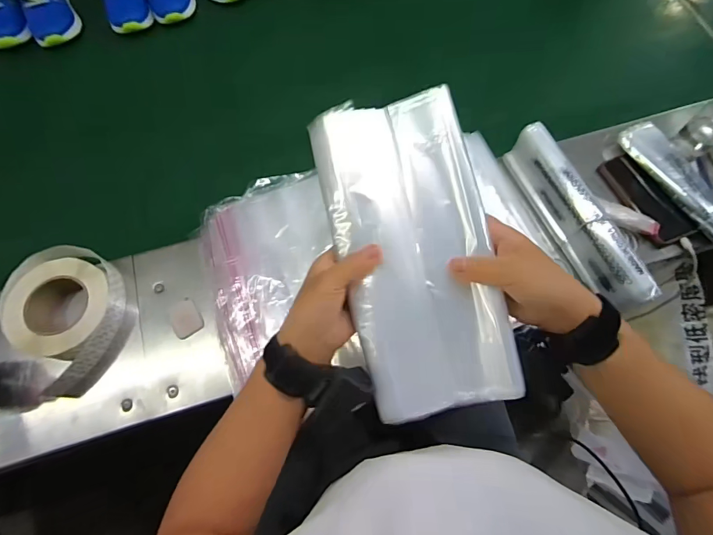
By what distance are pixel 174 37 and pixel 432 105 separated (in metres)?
0.665

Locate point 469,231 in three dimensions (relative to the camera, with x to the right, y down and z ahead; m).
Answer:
(0.102, -0.032, 0.351)

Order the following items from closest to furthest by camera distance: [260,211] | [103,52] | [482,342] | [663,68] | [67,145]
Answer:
1. [482,342]
2. [260,211]
3. [67,145]
4. [103,52]
5. [663,68]

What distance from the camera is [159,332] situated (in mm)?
547

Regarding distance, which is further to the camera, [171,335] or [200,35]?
[200,35]

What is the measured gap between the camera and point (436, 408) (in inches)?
13.50

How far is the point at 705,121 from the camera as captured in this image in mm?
597

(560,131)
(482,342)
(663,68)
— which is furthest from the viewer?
(560,131)

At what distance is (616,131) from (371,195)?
1.787 ft

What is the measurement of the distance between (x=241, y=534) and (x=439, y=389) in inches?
8.13

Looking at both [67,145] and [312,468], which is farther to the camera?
[67,145]

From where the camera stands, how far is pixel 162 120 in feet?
2.291

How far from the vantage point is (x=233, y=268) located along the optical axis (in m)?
0.501

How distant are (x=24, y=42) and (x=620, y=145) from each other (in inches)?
43.26

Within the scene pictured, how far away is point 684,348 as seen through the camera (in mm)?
645

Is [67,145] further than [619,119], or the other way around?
[619,119]

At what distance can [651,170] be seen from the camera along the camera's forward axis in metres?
0.605

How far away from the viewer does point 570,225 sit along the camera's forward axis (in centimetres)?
55.3

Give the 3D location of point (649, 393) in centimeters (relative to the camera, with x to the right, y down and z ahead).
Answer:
(24.0, 10.4, 31.8)

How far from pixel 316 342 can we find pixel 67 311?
0.446 meters

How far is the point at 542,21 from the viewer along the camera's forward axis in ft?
3.359

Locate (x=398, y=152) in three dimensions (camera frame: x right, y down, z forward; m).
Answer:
(0.040, -0.108, 0.370)

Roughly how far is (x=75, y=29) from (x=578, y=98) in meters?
1.143
